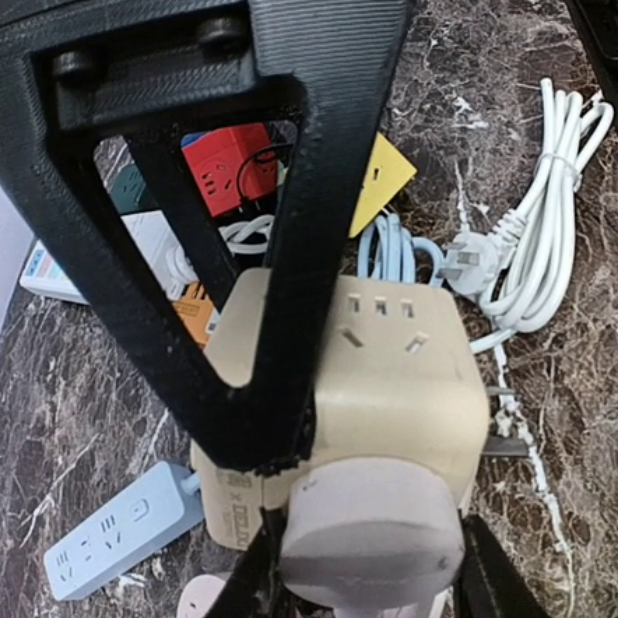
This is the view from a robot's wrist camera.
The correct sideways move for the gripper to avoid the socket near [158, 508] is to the right.
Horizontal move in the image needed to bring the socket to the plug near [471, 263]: right.
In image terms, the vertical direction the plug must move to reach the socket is down.
